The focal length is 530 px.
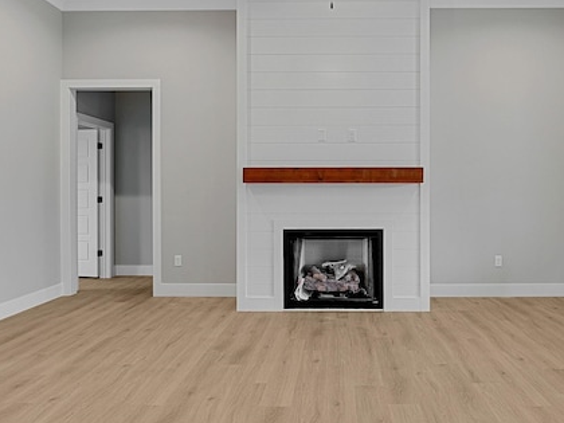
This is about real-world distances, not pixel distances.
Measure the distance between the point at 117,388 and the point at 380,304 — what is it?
94.9 inches

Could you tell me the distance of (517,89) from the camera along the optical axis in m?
4.99

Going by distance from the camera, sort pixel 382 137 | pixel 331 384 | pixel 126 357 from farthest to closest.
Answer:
pixel 382 137 > pixel 126 357 > pixel 331 384

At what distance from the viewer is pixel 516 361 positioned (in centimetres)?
322

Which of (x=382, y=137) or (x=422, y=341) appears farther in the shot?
(x=382, y=137)

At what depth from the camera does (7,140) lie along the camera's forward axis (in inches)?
182

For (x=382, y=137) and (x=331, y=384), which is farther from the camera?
(x=382, y=137)

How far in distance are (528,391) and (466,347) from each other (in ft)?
2.61

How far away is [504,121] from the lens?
5.02 meters

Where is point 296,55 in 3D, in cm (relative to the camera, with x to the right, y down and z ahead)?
(13, -141, 467)

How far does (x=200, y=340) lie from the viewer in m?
3.91

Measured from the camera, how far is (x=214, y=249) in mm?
5398

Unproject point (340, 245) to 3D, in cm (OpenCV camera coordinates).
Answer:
(54, 30, 481)

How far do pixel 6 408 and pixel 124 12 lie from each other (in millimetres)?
3925

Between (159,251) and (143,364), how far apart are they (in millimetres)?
2154

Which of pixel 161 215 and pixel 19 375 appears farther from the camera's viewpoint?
pixel 161 215

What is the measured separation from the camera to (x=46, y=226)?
5.26m

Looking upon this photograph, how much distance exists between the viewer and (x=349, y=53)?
4.63 m

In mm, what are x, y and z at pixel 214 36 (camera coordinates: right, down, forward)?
(-675, -1755, 5267)

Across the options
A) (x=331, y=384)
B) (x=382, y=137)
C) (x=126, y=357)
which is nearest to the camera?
(x=331, y=384)

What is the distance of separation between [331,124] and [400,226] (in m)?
1.11

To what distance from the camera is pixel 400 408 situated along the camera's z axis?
2.60m

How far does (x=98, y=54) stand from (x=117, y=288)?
8.14 feet
